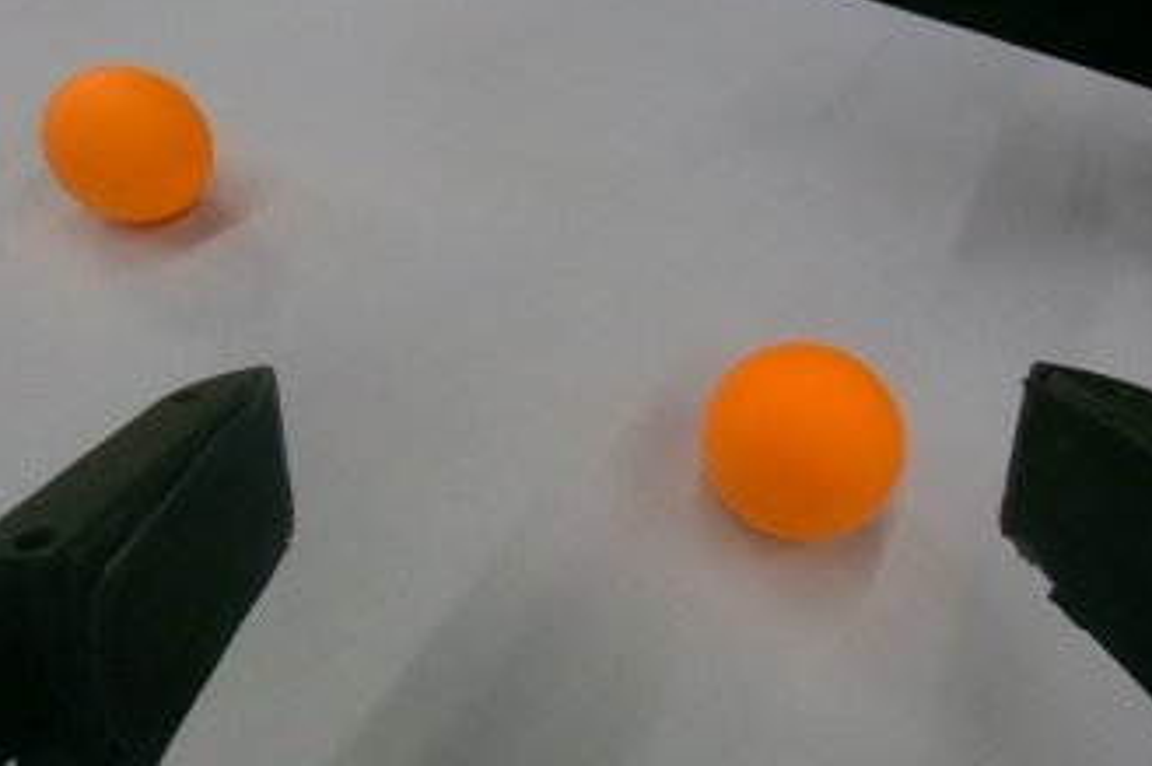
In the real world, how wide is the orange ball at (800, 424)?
About 0.037 metres
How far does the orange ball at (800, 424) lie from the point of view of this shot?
About 0.141 metres
